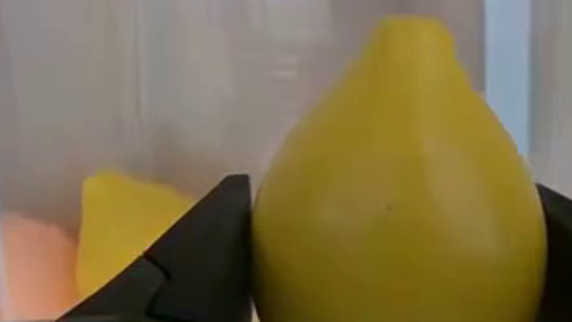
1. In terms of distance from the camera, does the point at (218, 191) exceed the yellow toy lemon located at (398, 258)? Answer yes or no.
Yes.
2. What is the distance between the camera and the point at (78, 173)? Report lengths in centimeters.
Roughly 20.1 centimeters.
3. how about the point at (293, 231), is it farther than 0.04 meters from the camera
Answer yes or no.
Yes.
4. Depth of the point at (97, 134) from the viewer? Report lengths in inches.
Roughly 7.8 inches.
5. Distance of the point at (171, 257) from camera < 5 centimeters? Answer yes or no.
No.
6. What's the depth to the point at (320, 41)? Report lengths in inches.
Roughly 7.0 inches.
